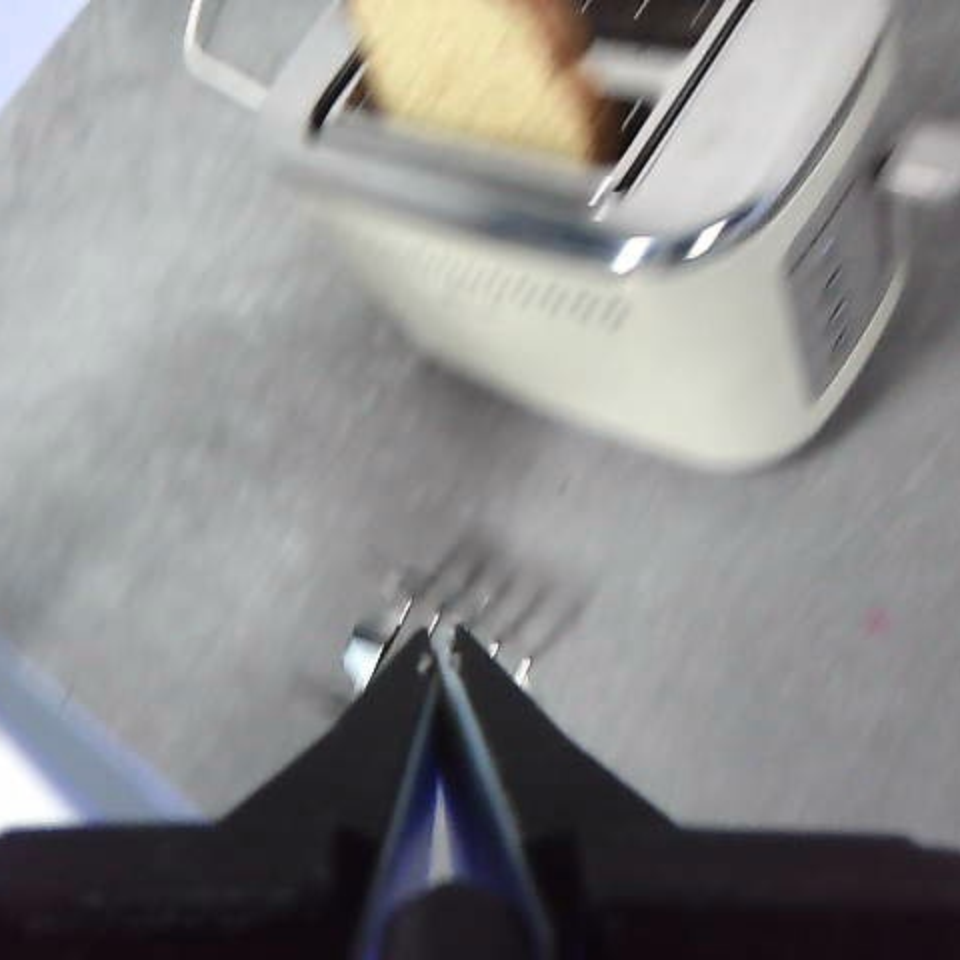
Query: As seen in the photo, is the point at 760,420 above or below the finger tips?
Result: In the photo, the point at 760,420 is above the finger tips.
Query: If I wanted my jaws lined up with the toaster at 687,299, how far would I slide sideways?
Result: Right: 8 centimeters.
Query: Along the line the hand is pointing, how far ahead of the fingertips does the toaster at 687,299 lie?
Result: About 19 centimeters.
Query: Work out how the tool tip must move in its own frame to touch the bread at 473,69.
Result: Shift 1 centimeter right, 9 centimeters up and 25 centimeters forward.
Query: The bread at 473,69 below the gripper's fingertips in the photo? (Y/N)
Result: N.
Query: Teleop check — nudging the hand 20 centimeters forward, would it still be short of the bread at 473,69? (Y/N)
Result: Y.
